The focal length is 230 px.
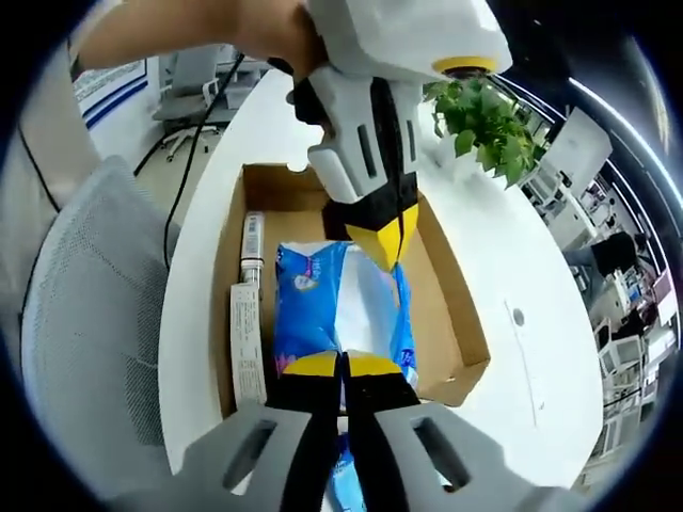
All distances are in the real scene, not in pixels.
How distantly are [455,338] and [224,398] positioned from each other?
28.5 cm

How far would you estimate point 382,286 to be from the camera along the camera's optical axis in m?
0.153

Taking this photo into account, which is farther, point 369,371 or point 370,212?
point 370,212

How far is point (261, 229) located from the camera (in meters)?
0.285

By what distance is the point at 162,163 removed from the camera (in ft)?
4.456

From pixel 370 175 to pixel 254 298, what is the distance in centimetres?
15.3

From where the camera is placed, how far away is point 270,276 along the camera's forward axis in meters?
0.276

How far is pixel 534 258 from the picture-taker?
48.0 centimetres

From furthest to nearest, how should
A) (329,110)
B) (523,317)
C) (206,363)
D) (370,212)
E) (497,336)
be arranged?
(523,317), (497,336), (206,363), (370,212), (329,110)

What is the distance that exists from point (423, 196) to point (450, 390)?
1.044ft

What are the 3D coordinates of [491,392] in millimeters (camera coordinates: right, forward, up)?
(232, 241, -218)

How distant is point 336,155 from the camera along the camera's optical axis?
0.092 m

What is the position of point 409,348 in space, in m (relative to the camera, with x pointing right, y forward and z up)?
(0.046, 0.140, -0.066)

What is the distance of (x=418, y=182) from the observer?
50.7 cm

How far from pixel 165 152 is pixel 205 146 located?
44.8 cm

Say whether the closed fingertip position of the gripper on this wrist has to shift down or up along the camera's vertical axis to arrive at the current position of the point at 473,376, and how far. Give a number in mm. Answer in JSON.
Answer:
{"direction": "down", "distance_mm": 82}

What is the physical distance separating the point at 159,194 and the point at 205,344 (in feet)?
5.294

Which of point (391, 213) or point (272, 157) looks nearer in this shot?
point (391, 213)

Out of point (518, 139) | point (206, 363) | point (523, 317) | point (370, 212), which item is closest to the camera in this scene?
point (370, 212)

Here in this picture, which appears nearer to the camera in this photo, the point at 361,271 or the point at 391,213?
the point at 391,213

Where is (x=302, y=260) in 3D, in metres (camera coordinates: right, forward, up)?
(-0.026, 0.148, -0.006)

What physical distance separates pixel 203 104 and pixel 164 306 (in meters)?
1.932

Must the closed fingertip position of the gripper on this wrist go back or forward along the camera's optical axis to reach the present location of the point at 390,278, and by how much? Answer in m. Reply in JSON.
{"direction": "forward", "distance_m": 0.030}

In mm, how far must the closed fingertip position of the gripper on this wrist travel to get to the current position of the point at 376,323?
18

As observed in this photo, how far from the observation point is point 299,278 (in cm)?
14.1

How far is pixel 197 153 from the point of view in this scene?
1531 mm

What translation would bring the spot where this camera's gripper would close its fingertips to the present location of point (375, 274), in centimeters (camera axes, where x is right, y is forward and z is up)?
(1.2, 2.8, 4.0)
